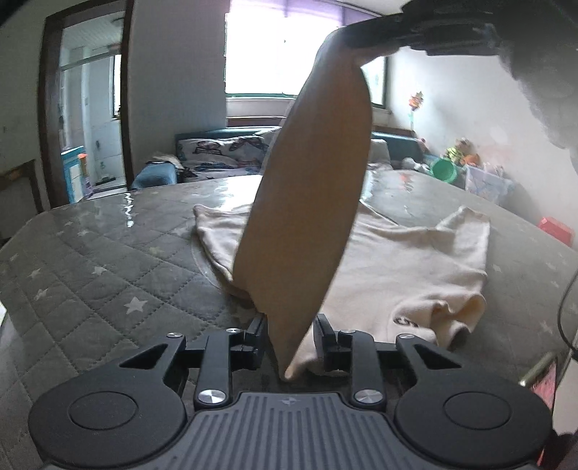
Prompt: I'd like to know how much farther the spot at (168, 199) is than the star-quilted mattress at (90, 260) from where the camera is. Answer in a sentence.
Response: The gap is 21.5 cm.

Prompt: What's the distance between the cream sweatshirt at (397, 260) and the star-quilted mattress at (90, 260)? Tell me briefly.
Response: Approximately 39.8 cm.

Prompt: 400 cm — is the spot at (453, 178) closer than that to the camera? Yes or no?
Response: yes

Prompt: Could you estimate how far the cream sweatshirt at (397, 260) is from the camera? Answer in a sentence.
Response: That's 31.1 cm.

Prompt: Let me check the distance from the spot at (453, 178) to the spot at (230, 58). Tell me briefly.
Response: Somewhere around 248.4 cm.

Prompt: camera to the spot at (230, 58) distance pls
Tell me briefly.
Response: 220.6 cm.

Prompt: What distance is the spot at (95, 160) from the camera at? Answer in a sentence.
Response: The camera is 325.6 cm from the spot at (95, 160).

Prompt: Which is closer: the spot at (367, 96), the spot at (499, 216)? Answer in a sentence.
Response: The spot at (367, 96) is the nearer one.

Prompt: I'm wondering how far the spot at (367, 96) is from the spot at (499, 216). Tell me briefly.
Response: Roughly 61.8 cm.

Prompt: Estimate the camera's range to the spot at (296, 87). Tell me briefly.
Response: 258.5 cm from the camera.

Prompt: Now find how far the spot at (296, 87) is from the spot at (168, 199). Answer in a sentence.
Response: They're about 273.9 cm apart.

